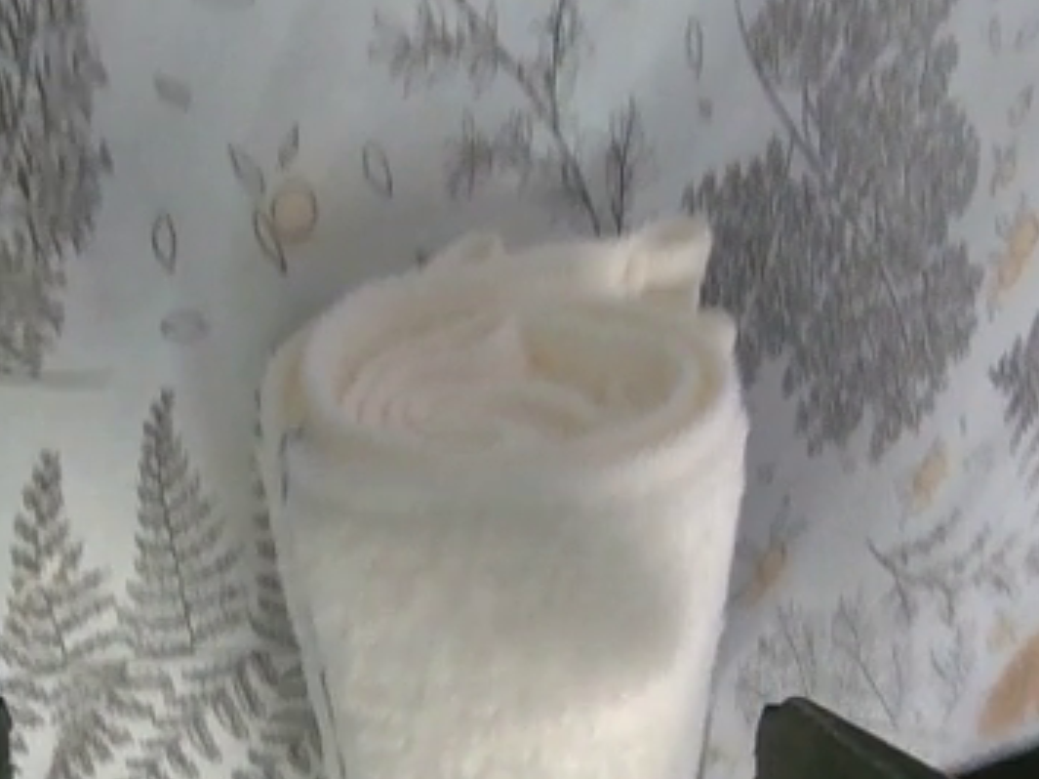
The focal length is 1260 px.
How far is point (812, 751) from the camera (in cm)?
13.0
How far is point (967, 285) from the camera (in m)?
0.285
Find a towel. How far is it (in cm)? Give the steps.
Position in the image: (554, 593)
Endpoints: (302, 661), (721, 624)
Span in the image = sqrt((721 - 302)^2 + (661 - 624)^2) = 421 px
Physical span: about 5.8 cm
Depth = focal length * physical span / span in the image = 1260 * 5.8 / 421 = 17.4 cm
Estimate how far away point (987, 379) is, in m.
0.313
